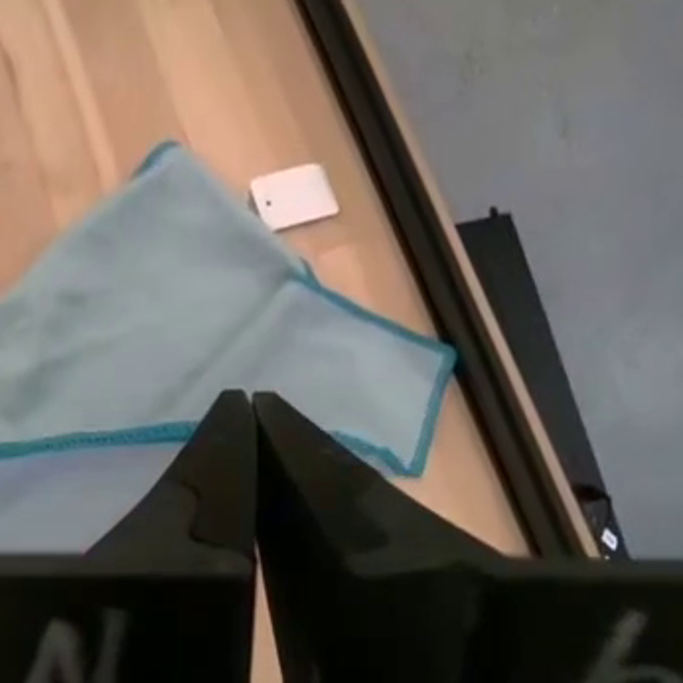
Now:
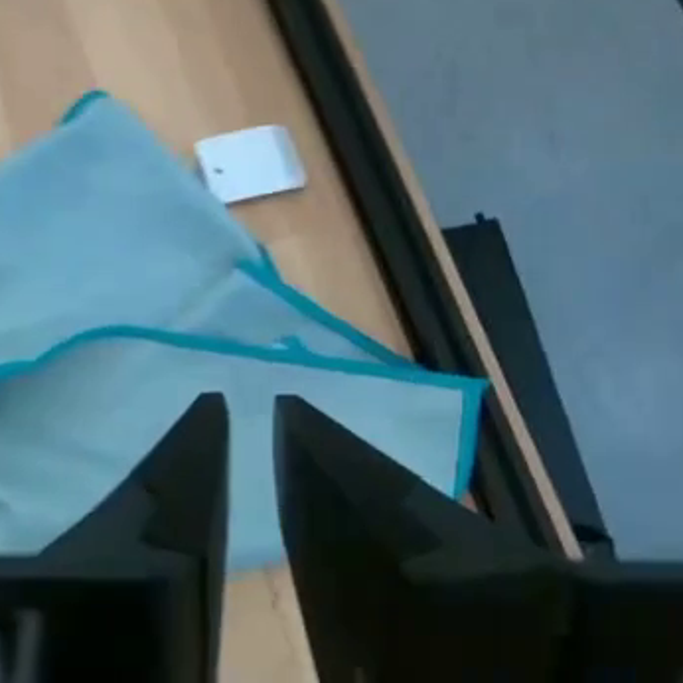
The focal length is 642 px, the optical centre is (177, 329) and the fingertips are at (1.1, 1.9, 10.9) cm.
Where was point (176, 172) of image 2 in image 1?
[233, 207]
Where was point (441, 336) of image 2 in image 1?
[461, 323]
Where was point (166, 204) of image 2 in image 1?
[225, 234]
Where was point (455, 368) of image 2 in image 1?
[471, 349]
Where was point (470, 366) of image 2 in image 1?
[483, 345]
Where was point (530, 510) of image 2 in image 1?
[534, 467]
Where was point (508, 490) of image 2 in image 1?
[515, 446]
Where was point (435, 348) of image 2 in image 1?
[456, 331]
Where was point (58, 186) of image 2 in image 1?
[139, 224]
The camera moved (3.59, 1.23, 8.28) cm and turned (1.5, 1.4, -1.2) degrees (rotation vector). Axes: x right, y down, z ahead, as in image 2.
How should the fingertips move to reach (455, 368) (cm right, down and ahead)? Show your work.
In image 1: (471, 349)
Lens distortion: small
Without the rotation = (471, 349) rotated by (-1.5, -1.4, 1.2) degrees = (452, 371)
Disparity in x = 452 − 455 = -3 px, too small to triangulate
Depth by eye ≈ 29.0 cm
Right of the camera = (x − centre x) × depth / focal length = (455 − 177) × 29.0 / 642 = 12.6 cm
Down from the camera = (y − centre y) × depth / focal length = (368 − 329) × 29.0 / 642 = 1.8 cm
Offset = (right, down, depth) − fingertips = (12.6, 1.8, 29.0) − (1.1, 1.9, 10.9) = (11.5, -0.1, 18.1) cm
If I closed now, would that point be between the fingertips? no
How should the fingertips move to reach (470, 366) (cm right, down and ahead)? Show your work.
In image 1: (483, 345)
Lens distortion: small
Without the rotation = (483, 345) rotated by (-1.5, -1.4, 1.2) degrees = (464, 368)
Disparity in x = 464 − 470 = -6 px, too small to triangulate
Depth by eye ≈ 28.9 cm
Right of the camera = (x − centre x) × depth / focal length = (470 − 177) × 28.9 / 642 = 13.2 cm
Down from the camera = (y − centre y) × depth / focal length = (366 − 329) × 28.9 / 642 = 1.7 cm
Offset = (right, down, depth) − fingertips = (13.2, 1.7, 28.9) − (1.1, 1.9, 10.9) = (12.1, -0.2, 18.0) cm
If I closed now, would that point be between the fingertips? no
